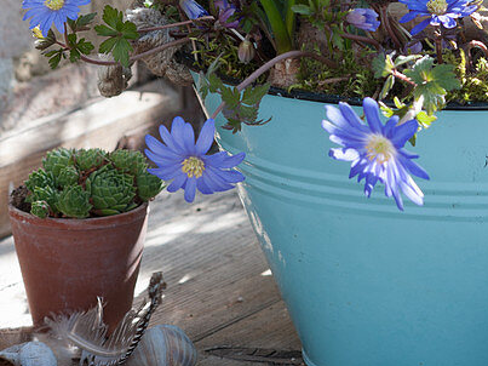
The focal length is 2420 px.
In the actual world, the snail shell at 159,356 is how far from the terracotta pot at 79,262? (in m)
0.07 m.

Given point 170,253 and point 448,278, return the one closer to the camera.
Point 448,278.

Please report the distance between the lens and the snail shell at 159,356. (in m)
1.36 m.

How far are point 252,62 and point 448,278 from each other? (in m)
0.16 m.

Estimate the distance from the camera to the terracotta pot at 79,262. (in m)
1.39 m.

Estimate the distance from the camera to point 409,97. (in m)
1.27 m.

